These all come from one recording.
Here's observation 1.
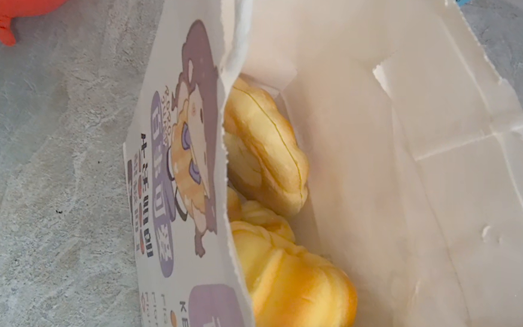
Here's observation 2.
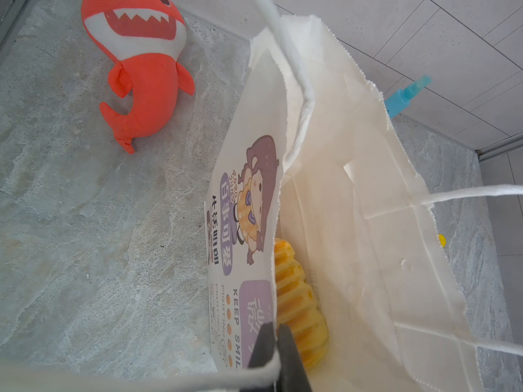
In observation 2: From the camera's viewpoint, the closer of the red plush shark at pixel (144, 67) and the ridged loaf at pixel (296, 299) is the ridged loaf.
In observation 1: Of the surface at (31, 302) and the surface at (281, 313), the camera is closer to the surface at (281, 313).
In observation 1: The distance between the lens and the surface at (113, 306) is 32 cm.
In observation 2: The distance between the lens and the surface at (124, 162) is 33 cm.
